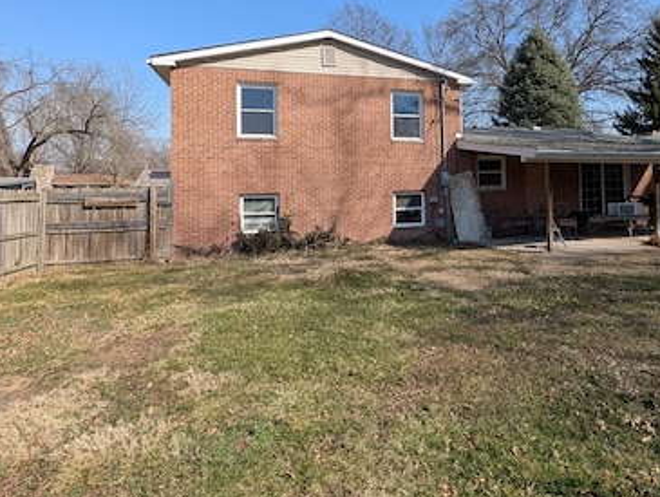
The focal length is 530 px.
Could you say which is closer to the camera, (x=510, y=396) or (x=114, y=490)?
(x=114, y=490)

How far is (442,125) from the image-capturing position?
14.2 meters

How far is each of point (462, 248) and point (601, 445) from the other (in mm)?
9728

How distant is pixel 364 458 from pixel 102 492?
147cm

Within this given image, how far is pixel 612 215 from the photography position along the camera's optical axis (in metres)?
13.6

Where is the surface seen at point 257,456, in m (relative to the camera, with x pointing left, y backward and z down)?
(0.42, -3.59, 1.26)

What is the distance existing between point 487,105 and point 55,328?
30.2 meters

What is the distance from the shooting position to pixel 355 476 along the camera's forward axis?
329 centimetres

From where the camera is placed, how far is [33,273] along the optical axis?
11.0m

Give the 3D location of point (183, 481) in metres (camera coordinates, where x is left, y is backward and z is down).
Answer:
(0.81, -3.37, 1.30)

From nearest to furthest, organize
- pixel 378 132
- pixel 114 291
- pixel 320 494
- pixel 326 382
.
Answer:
pixel 320 494 < pixel 326 382 < pixel 114 291 < pixel 378 132

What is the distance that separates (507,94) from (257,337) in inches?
993

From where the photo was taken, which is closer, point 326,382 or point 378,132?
point 326,382

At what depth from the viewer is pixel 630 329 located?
18.9 feet

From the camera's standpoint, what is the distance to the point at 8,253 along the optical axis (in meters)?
10.1

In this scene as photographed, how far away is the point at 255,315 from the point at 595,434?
14.6 ft

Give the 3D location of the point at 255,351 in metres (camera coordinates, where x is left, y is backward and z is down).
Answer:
(0.70, -5.61, 0.99)

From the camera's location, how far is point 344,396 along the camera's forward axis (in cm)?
440

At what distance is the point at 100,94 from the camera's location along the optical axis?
28716mm

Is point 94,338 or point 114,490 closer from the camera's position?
point 114,490

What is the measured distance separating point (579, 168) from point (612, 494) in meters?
14.3

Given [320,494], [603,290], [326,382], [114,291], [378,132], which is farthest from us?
[378,132]

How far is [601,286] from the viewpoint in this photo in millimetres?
7959
